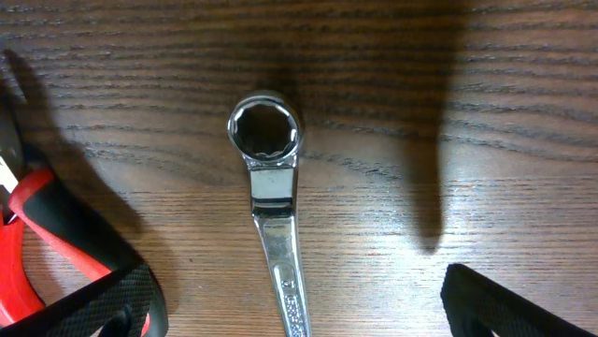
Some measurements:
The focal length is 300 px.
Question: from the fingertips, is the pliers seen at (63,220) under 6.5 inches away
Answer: yes

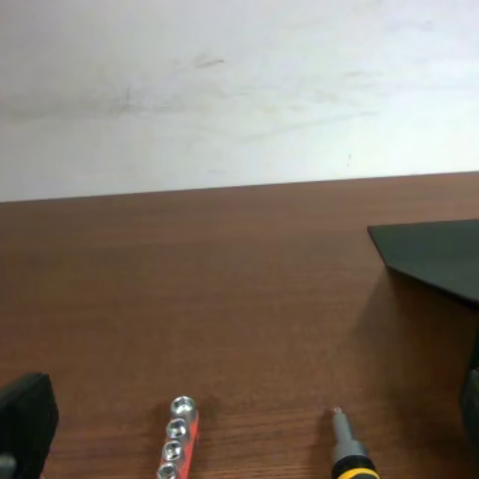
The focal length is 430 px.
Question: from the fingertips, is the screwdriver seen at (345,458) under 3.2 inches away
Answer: no

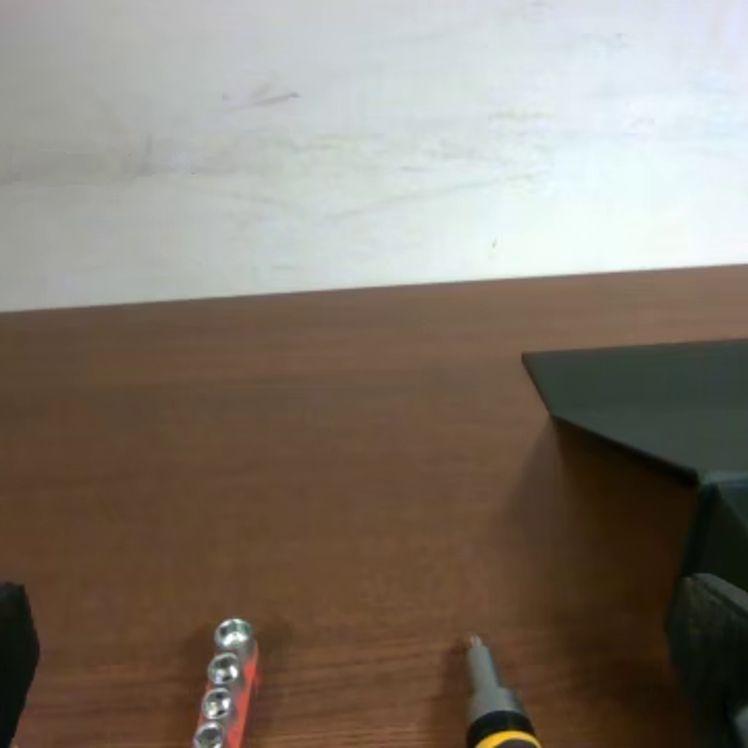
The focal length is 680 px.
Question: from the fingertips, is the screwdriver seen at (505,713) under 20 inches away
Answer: yes

